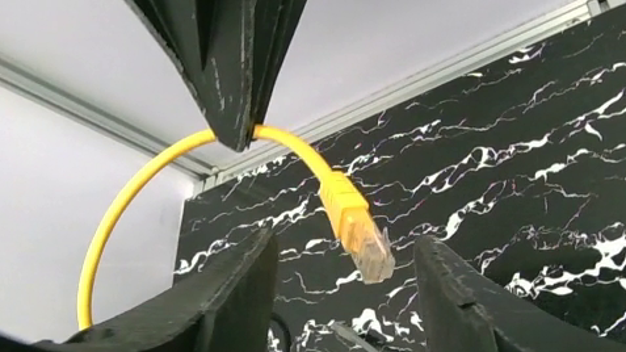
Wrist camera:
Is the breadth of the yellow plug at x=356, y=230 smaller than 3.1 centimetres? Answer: yes
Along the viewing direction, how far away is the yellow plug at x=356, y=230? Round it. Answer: approx. 0.16 metres
